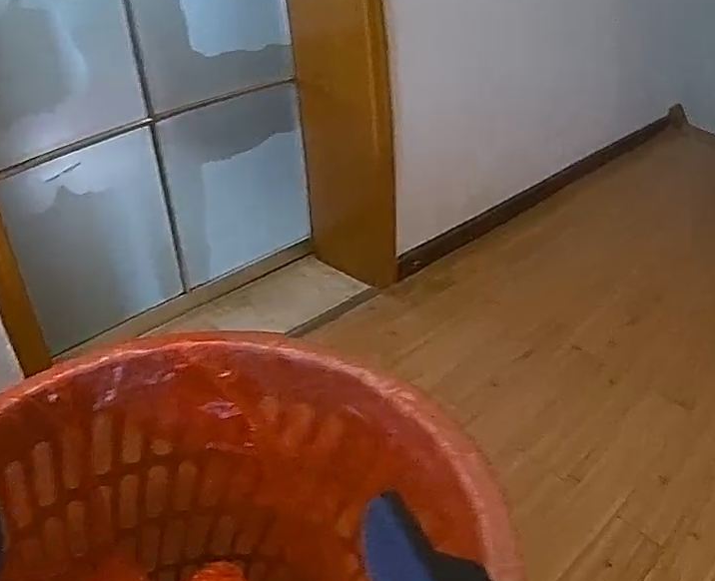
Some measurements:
In terms of distance to the camera, which is greater: the spot at (460, 298) or the spot at (625, 435)? Answer: the spot at (460, 298)
The spot at (38, 27) vs the spot at (570, 348): is the first one farther from the camera? Answer: no
What's the depth of the spot at (689, 305) in this frame? Answer: about 1.75 metres
How far does the camera sit from the spot at (647, 318)? Answer: about 1.69 metres
From this vantage point, how far off is the spot at (170, 157)? Answer: about 1.48 metres
How distant is the spot at (689, 305) from the spot at (38, 27)? Answer: about 1.93 metres
